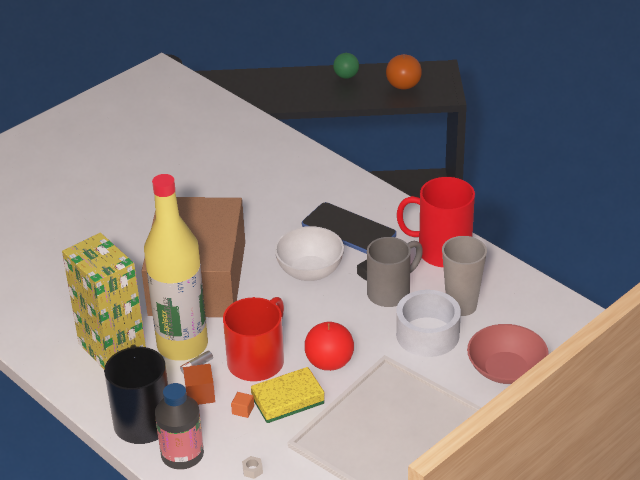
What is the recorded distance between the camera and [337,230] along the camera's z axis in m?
2.31

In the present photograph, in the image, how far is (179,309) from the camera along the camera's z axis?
203.5cm

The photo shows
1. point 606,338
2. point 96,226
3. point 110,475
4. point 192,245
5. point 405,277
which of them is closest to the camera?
point 606,338

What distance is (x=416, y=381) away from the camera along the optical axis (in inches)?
80.69

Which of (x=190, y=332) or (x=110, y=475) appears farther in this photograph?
(x=110, y=475)

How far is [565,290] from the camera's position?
7.206 ft

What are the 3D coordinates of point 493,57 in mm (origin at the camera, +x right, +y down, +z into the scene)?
(537, -565, 4451)

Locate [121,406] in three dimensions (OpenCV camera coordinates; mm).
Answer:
(-267, 224, 1933)

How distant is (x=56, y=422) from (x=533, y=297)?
1.49 m

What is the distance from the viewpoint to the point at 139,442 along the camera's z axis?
1972 millimetres

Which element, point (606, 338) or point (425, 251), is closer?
point (606, 338)

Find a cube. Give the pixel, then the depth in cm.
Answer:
(199, 383), 200.6 cm

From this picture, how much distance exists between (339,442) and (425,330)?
0.715ft

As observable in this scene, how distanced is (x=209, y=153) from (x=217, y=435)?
2.176 ft

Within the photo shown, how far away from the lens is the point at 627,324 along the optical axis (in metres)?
1.55

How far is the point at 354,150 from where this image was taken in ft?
13.43

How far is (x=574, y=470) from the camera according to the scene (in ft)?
5.35

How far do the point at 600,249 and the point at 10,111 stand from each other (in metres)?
1.79
